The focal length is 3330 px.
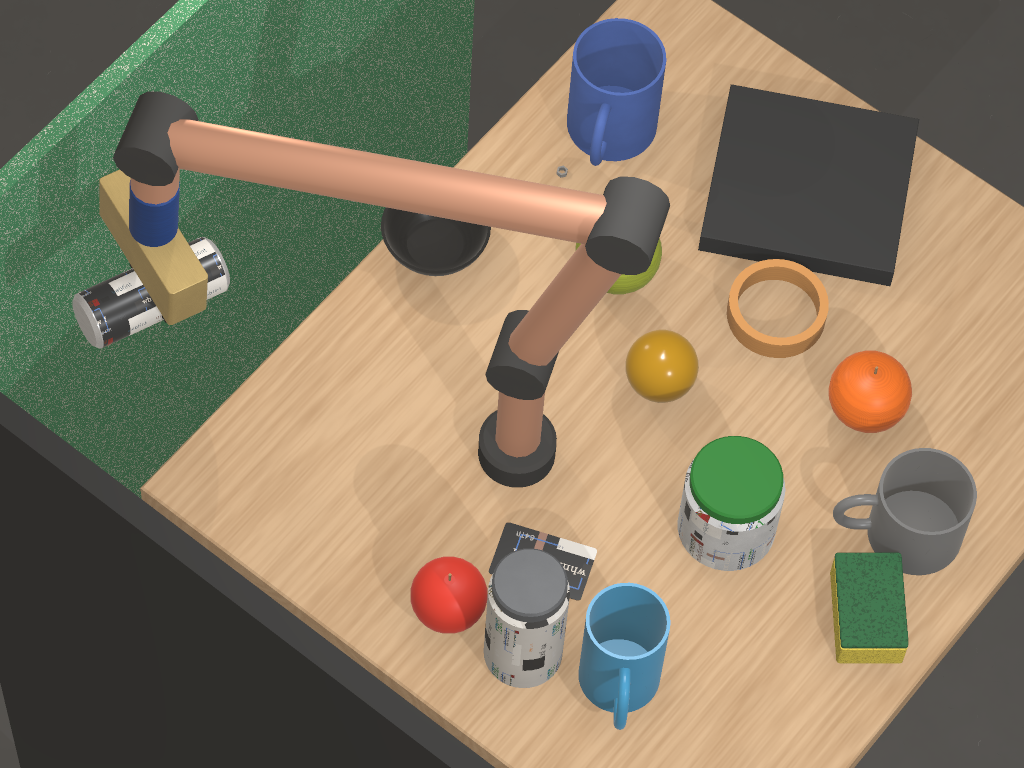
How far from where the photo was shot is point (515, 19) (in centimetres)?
408.4

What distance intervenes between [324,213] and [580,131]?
531mm

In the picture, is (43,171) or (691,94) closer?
(43,171)

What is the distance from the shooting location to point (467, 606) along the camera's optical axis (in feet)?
9.445

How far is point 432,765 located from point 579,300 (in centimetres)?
48.2

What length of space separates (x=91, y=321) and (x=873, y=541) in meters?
0.720

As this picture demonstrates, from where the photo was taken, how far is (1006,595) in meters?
3.729

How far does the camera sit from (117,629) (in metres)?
2.654

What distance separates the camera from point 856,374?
298.9 centimetres

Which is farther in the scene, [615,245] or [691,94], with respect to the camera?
[691,94]

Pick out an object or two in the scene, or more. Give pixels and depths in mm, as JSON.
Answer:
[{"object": "sponge", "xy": [869, 607], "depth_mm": 2908}, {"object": "jar", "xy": [526, 618], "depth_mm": 2776}]

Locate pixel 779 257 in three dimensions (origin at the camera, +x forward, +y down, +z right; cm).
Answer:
(310.6, -11.8, 25.0)

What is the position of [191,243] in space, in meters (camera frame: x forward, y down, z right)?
(2.961, -0.125, -0.285)

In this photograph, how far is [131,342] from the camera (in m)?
3.376

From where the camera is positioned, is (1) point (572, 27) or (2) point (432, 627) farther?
(1) point (572, 27)

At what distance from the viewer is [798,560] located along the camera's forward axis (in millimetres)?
2971

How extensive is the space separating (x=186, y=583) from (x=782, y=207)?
88.4 centimetres

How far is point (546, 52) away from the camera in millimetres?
4062
